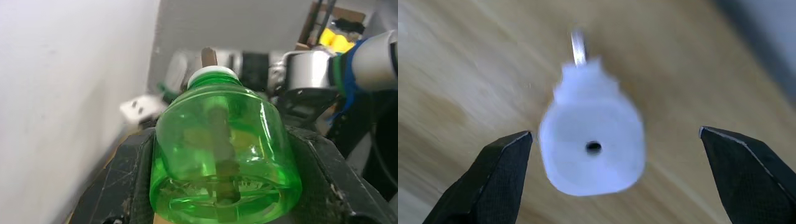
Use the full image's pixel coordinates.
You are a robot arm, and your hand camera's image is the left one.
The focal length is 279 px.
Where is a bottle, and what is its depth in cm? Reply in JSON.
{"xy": [216, 155], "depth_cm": 7.3}
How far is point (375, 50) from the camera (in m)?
0.307
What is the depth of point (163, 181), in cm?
7.3
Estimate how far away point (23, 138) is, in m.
0.291
